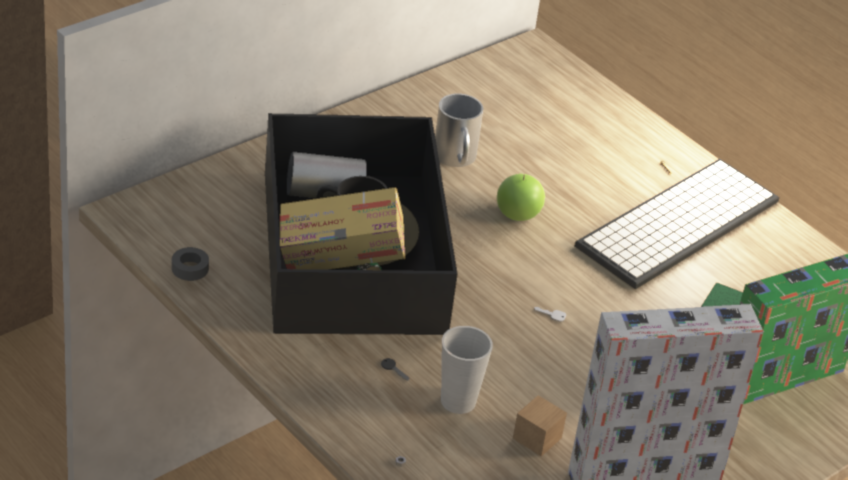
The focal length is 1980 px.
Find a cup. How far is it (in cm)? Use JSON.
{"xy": [463, 367], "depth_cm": 273.3}
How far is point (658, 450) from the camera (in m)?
2.660
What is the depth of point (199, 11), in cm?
302.8
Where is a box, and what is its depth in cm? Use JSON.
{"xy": [342, 230], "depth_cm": 287.4}
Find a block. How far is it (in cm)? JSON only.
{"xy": [539, 425], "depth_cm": 273.0}
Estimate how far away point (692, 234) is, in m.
3.144
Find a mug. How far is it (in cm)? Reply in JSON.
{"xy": [458, 129], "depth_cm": 319.6}
